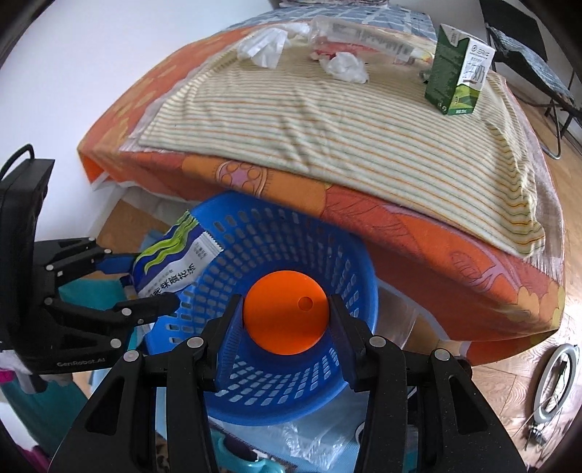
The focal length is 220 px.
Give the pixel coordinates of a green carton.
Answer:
(458,68)

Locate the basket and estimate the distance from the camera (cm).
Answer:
(276, 397), 19.9 cm

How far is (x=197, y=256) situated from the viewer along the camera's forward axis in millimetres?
160

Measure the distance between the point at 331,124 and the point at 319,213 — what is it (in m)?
0.09

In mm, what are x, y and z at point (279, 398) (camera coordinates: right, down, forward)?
(-8, 164, 193)

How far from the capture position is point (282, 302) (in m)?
0.12

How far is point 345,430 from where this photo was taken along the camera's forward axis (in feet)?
0.99

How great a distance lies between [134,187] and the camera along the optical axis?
2.349ft

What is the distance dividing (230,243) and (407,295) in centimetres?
25.9

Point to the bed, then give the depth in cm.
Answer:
(418, 232), 14.3 cm

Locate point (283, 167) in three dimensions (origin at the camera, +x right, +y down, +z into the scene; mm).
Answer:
(-3, -62, 180)

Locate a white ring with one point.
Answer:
(556, 382)

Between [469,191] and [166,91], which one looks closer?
[469,191]

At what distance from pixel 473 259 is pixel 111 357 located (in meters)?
0.25

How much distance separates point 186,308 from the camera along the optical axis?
0.28m

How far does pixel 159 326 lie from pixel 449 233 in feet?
0.99

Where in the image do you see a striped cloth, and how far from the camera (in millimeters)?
(327, 120), 188 millimeters

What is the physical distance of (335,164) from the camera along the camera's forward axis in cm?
17.1

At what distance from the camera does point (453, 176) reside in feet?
0.49

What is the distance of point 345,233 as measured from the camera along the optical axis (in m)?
0.21

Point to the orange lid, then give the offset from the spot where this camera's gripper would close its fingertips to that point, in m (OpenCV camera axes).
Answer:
(283, 313), offset (-0.003, 0.002, -0.013)

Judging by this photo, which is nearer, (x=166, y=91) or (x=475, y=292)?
(x=475, y=292)

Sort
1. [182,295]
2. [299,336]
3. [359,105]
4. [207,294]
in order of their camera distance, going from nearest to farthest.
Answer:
1. [299,336]
2. [359,105]
3. [182,295]
4. [207,294]
